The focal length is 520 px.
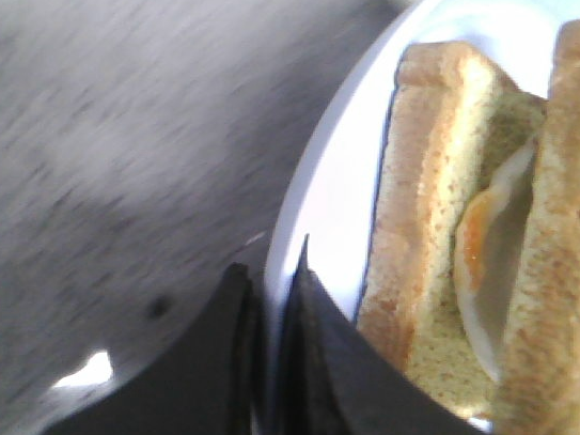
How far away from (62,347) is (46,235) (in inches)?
1.37

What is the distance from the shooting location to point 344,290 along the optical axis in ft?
0.50

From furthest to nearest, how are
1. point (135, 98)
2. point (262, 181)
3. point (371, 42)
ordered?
point (371, 42), point (262, 181), point (135, 98)

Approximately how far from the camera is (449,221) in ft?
0.49

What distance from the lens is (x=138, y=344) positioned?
0.575 feet

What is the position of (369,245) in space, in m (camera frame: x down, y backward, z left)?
(0.008, -0.157, -0.023)

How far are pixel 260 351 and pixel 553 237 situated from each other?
7.5cm

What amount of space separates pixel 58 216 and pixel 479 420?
0.14 meters

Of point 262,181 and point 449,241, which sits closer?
point 449,241

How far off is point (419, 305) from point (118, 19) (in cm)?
13.2

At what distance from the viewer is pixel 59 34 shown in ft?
0.53

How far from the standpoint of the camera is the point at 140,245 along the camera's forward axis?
17.6 centimetres

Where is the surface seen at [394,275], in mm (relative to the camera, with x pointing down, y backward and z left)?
(16, -149, -29)

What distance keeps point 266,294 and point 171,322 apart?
3.17 inches

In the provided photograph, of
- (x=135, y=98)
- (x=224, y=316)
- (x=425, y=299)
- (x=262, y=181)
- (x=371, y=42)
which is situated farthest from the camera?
(x=371, y=42)

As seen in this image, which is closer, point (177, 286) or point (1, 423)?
point (1, 423)

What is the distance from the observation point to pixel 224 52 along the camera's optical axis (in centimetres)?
19.2

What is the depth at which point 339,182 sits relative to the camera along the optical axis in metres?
0.14

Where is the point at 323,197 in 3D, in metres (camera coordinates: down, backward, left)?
(-0.006, -0.141, -0.009)

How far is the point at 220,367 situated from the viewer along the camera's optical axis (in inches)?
3.07

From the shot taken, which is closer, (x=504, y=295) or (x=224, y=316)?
(x=224, y=316)

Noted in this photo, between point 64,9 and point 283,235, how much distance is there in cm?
11.2

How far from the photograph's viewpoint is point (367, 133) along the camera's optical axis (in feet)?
0.49
